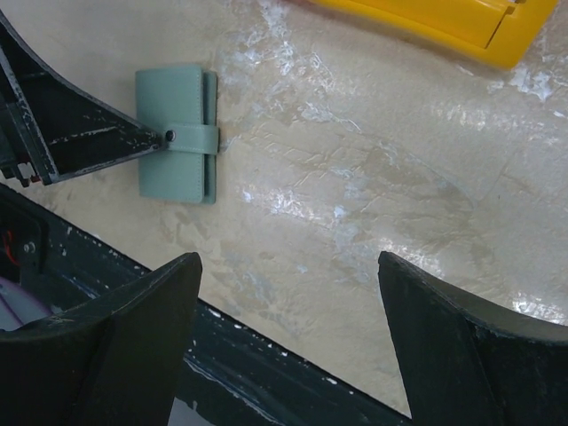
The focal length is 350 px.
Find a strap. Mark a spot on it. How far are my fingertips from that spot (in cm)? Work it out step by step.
Where the fingertips would meet: pixel (287, 260), depth ≈ 14.9 cm
Strap: pixel (193, 138), depth ≈ 26.7 cm
Forward = object depth - fingertip depth = 26.7 - 14.9 = 11.8 cm
Right of the fingertips ≈ -7.3 cm
Down from the fingertips ≈ -7.9 cm
Distance = √(forward² + right² + down²) = √(11.8² + (-7.3)² + (-7.9)²) = 16.0 cm
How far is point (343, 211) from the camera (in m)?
0.24
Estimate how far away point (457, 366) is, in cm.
7.9
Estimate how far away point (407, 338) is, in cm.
11.3
